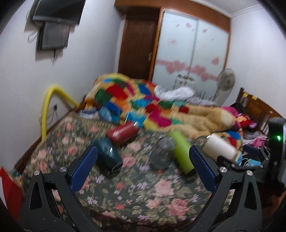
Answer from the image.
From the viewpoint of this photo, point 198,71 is one hundred eighty-eight centimetres away.
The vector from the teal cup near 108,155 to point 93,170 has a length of eight centimetres.
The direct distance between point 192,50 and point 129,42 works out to one hundred fifty-four centimetres.
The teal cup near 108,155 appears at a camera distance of twenty-six centimetres.
